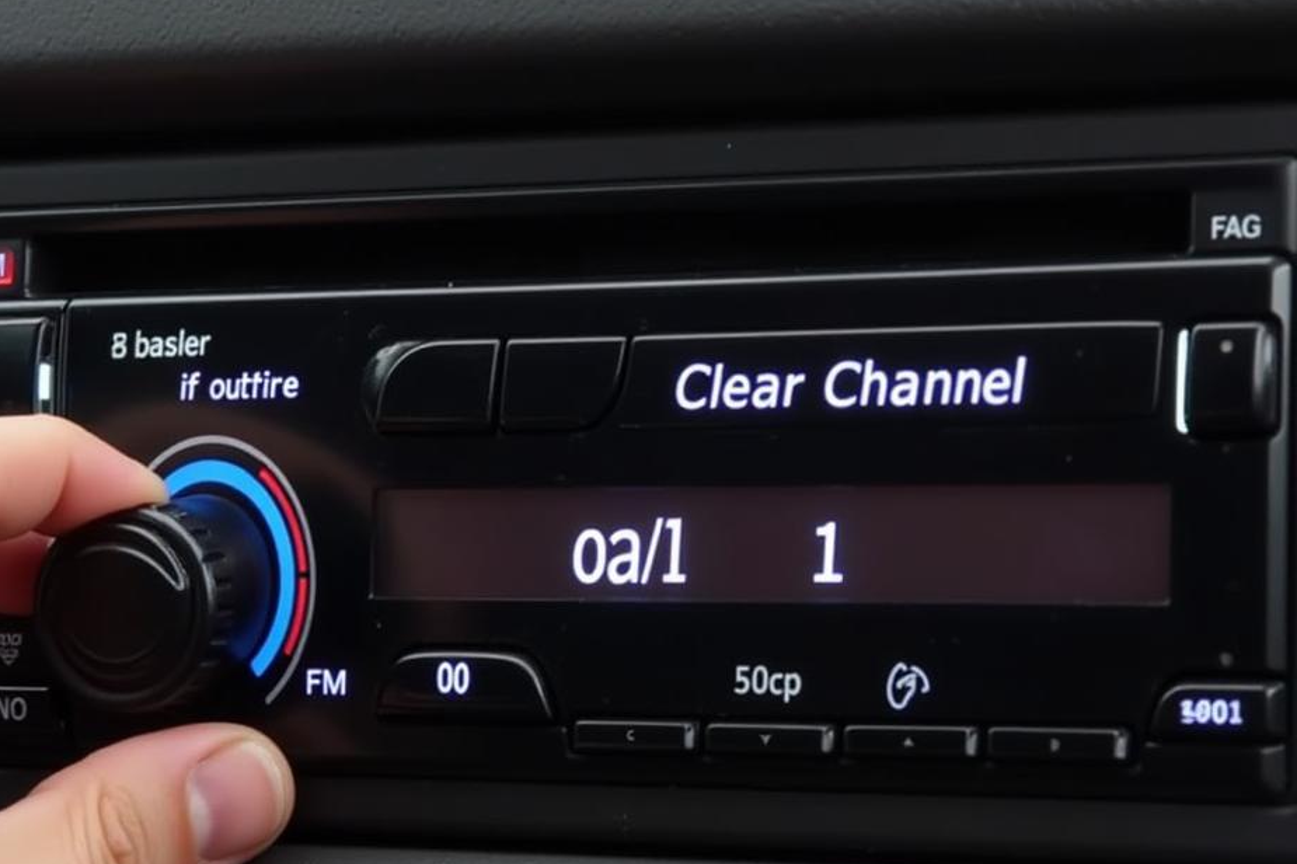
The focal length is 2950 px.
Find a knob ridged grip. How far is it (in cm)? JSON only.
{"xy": [149, 602], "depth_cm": 39.0}
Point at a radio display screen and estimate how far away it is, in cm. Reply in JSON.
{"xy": [776, 547], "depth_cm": 38.6}
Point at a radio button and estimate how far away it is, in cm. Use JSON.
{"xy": [464, 690], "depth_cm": 39.6}
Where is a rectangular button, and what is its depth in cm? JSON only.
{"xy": [895, 378], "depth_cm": 38.3}
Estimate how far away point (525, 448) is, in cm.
39.5
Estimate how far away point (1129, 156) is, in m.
0.384
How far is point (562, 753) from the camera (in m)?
0.393
